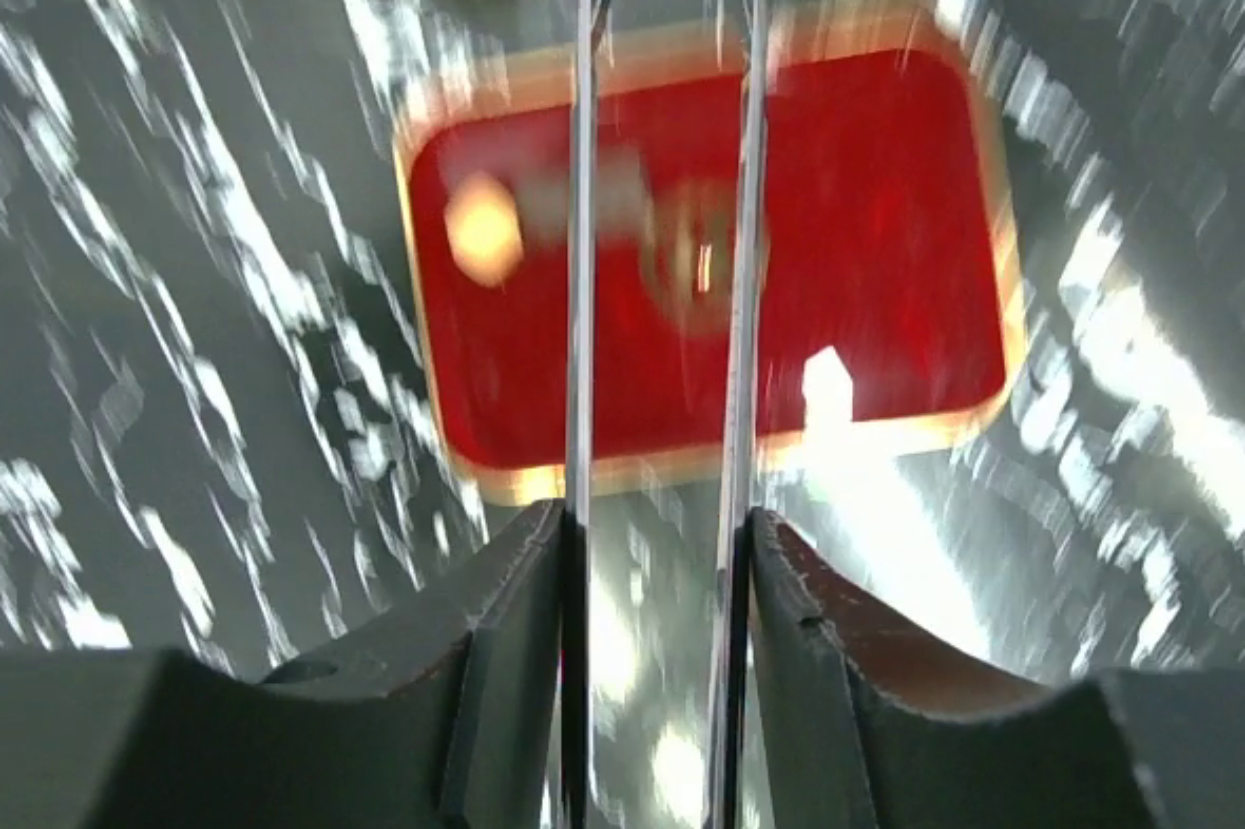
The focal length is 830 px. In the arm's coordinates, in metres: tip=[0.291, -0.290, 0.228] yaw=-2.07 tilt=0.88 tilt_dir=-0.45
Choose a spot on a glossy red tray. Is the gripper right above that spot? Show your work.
Glossy red tray: pixel (889, 218)
Going straight down, the gripper lands at: (692, 473)
Gap right in the picture ≈ 0.083 m
Gap up in the picture ≈ 0.109 m
Picture right, in the arm's axes = (cos(yaw), sin(yaw)) = (cos(-2.07), sin(-2.07)) = (-0.479, -0.878)
Picture up, in the arm's axes = (-sin(yaw), cos(yaw)) = (0.878, -0.479)
Move = gap right * picture right + gap up * picture up = 0.083 * (-0.479, -0.878) + 0.109 * (0.878, -0.479) = (0.056, -0.125) m
New position = tip + move = (0.291, -0.290) + (0.056, -0.125) = (0.347, -0.415) m
Length of the move = sqrt(0.056^2 + (-0.125)^2) = 0.137 m
Lined up (within 0.02 m)? 0.137 >= 0.02, so no
